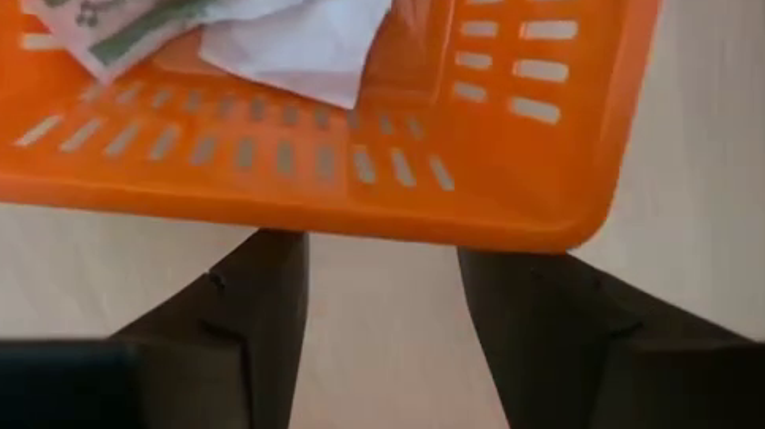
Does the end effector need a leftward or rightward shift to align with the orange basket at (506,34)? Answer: right
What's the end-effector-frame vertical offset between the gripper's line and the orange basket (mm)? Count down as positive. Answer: -41
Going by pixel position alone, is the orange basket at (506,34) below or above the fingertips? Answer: above
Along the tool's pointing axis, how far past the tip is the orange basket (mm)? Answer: 9
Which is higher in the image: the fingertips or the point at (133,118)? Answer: the point at (133,118)
